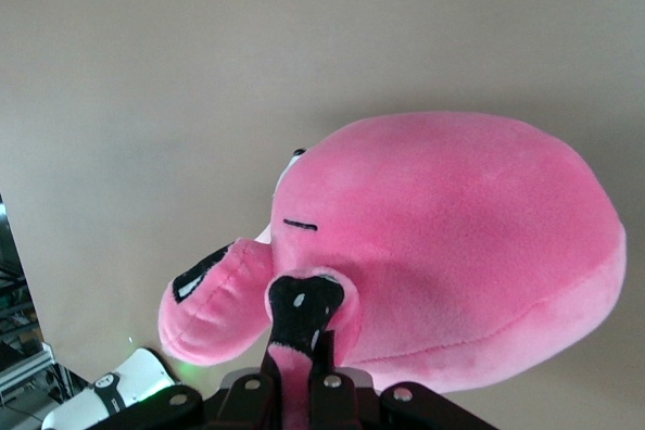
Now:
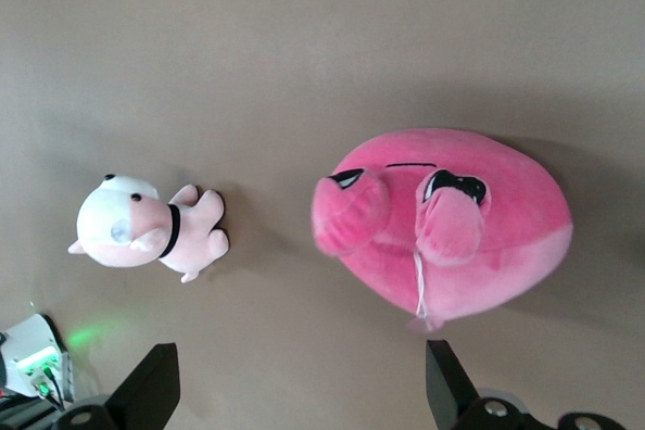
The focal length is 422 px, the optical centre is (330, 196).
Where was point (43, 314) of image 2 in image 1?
[148, 347]
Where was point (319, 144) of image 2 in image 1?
[534, 77]
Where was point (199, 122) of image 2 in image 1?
[356, 90]
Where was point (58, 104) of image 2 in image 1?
[154, 117]
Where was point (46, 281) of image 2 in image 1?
[146, 312]
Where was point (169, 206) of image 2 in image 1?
hidden
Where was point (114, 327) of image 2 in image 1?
hidden
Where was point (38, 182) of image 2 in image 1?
[131, 207]
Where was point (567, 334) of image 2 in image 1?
out of view
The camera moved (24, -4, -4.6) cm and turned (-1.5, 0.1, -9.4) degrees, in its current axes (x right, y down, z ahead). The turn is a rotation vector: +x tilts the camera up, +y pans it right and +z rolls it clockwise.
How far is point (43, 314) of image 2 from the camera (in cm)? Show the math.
In image 1: (148, 347)
Lens distortion: small
Corrected for the turn = (148, 347) rotated by (1.5, -0.1, 9.4) degrees = (127, 303)
Disparity in x = 127 - 43 = 84 px
Pixels from centre = 127 - 330 = -203 px
Depth = (focal length × move right - pixels from centre × move ahead) / disparity = (422 × 24 - (-203) × (-4.6)) / 84 = (10128 - 933.8) / 84 = 9194.2 / 84 = 109.5 cm
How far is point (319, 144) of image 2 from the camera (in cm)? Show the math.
In image 1: (534, 77)
Lens distortion: small
Corrected for the turn = (534, 77) rotated by (1.5, -0.1, 9.4) degrees = (552, 100)
Disparity in x = 552 - 319 = 233 px
Pixels from centre = 552 - 330 = 222 px
Depth = (focal length × move right - pixels from centre × move ahead) / disparity = (422 × 24 - 222 × (-4.6)) / 233 = (10128 - (-1021.2)) / 233 = 11149.2 / 233 = 47.9 cm
